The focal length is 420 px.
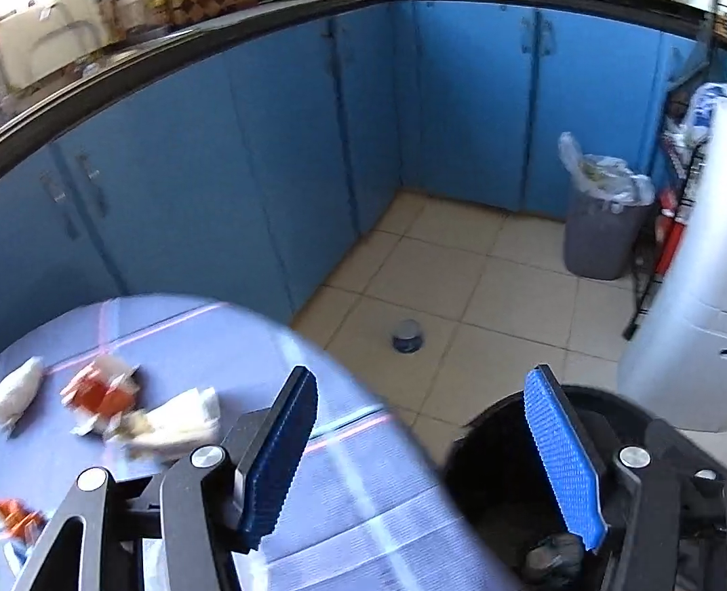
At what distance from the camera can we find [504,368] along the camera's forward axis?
0.979 metres

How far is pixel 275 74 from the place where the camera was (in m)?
0.784

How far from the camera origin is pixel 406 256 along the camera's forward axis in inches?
51.82

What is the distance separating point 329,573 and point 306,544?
23mm

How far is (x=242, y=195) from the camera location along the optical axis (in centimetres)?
82.4

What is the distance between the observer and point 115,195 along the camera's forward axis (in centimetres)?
55.4

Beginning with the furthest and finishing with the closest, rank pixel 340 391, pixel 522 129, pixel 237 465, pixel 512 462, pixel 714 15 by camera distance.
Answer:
pixel 522 129
pixel 714 15
pixel 512 462
pixel 340 391
pixel 237 465

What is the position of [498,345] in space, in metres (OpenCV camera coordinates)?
(0.344, 0.129, 1.028)

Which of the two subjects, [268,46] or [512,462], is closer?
[512,462]

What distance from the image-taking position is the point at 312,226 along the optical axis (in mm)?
1098

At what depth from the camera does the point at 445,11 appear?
101.8 centimetres

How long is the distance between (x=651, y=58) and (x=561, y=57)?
27.1 centimetres

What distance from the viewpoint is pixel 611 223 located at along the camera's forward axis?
98.0 cm

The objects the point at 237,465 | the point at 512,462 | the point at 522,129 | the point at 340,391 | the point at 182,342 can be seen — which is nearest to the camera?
the point at 237,465

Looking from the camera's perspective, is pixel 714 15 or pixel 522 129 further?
pixel 522 129

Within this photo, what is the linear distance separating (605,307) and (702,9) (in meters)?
1.254

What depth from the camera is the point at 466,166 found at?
1360mm

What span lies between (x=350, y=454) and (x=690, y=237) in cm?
71.4

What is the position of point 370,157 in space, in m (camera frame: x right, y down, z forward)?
(0.016, -0.429, 1.264)

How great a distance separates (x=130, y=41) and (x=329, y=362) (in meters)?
1.045

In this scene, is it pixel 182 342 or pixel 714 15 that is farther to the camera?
pixel 714 15

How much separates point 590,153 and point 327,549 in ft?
4.241

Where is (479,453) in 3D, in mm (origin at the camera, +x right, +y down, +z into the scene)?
(107, 152, 367)
